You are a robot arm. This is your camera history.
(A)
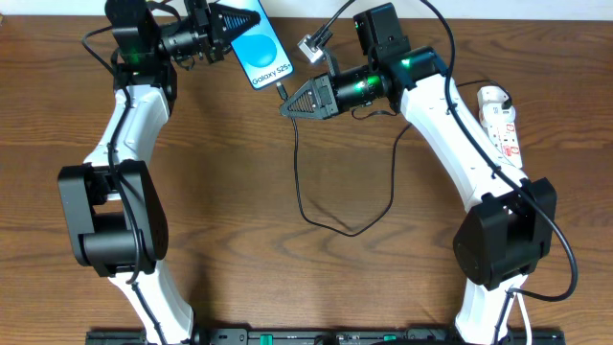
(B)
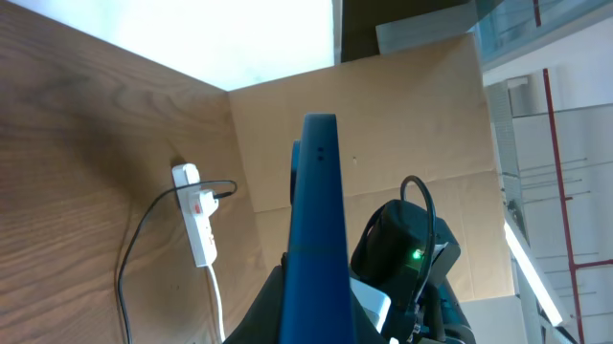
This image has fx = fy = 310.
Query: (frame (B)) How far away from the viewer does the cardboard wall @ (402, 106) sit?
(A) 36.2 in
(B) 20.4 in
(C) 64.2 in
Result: (A) 36.2 in
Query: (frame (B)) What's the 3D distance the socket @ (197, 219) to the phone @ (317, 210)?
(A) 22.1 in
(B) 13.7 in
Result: (A) 22.1 in
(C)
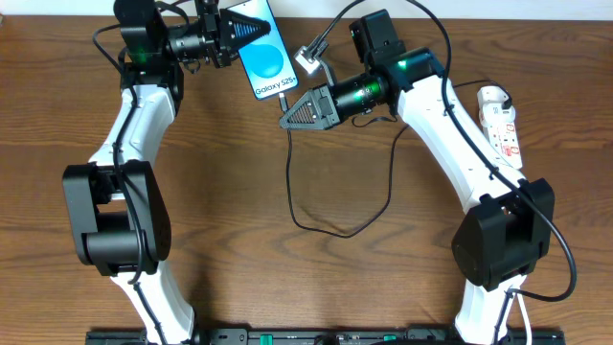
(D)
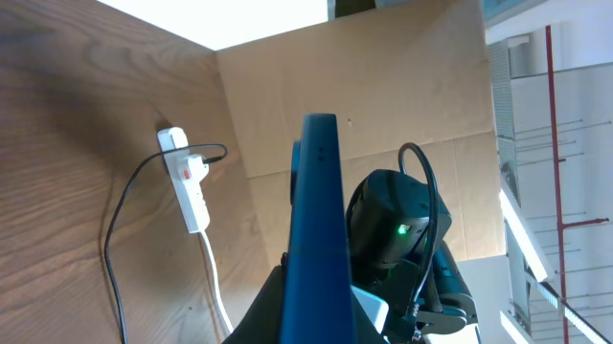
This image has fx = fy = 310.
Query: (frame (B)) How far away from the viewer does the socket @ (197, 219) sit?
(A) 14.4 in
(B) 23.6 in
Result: (B) 23.6 in
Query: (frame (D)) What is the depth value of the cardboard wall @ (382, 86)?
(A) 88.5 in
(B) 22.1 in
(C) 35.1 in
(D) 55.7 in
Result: (C) 35.1 in
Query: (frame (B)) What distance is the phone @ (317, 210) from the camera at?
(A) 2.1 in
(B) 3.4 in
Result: (B) 3.4 in
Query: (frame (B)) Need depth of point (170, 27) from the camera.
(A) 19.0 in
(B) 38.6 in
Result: (A) 19.0 in
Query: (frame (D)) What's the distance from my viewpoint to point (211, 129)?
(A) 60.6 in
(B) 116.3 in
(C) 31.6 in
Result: (C) 31.6 in
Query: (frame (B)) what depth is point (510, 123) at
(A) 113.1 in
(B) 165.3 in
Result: (A) 113.1 in
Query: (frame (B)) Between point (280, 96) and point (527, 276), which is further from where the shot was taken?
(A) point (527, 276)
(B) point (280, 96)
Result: (A) point (527, 276)
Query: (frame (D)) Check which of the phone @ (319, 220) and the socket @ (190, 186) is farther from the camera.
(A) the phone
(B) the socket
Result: (B) the socket
